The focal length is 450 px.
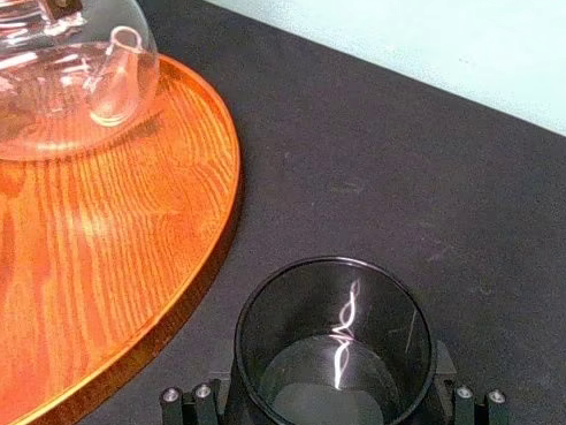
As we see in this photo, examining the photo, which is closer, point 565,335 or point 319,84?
point 565,335

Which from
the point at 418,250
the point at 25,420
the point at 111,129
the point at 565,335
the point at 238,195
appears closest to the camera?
the point at 25,420

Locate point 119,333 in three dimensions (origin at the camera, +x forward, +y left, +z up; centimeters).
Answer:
(20.7, 7.3, -5.4)

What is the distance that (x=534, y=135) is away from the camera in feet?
0.97

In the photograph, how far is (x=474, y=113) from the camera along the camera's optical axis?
1.040 feet

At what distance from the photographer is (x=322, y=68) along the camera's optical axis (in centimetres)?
36.7

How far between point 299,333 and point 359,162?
131mm

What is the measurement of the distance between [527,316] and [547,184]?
99 millimetres

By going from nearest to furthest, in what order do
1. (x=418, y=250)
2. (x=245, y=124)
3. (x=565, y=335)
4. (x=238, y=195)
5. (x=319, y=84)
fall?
(x=565, y=335), (x=418, y=250), (x=238, y=195), (x=245, y=124), (x=319, y=84)

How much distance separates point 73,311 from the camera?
21.7 centimetres

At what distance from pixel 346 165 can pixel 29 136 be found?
187mm

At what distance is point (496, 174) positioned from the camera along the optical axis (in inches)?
10.74

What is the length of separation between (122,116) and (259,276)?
0.431 ft

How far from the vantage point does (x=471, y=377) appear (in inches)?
7.41

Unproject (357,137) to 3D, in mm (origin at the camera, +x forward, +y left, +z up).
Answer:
(303, -50, 50)

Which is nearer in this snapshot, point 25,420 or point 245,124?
point 25,420

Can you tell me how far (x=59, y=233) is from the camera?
252 mm

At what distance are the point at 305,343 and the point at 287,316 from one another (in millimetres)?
19

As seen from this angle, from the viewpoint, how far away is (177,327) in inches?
8.27

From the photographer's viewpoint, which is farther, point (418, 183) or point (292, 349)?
point (418, 183)

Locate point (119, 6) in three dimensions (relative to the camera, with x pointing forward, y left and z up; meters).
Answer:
(0.281, 0.099, 0.125)

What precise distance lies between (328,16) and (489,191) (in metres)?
0.21

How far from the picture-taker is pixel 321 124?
315 mm
